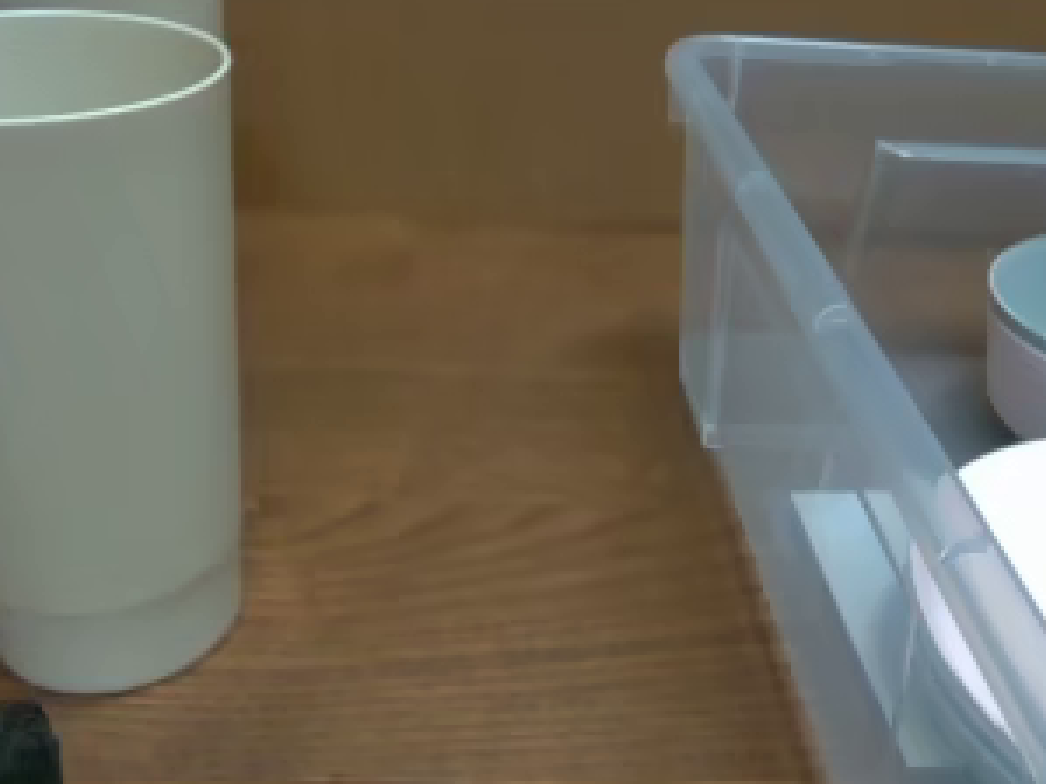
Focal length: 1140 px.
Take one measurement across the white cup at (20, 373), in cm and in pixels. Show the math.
Physical size ≈ 17.6 cm
Opposite edges: (10, 15), (29, 680)
Size in pixels = √((29 − 10)² + (680 − 15)²) = 665 px
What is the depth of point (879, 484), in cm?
21.1
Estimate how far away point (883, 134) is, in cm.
46.3
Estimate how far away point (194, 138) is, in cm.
25.0
